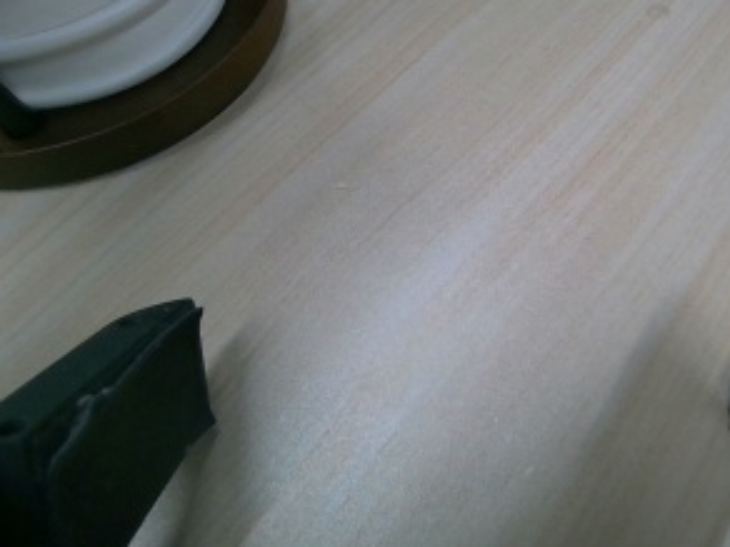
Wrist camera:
Given 0.07 metres, is the spot at column 318, row 363 nearer the camera than that?
Answer:
Nope
So how far away from us is the spot at column 323, row 238 in this picture?
Answer:
The spot at column 323, row 238 sits about 0.117 metres away.
Say which is nearer to the lens: the spot at column 68, row 266 or the spot at column 626, row 21.
Answer:
the spot at column 68, row 266
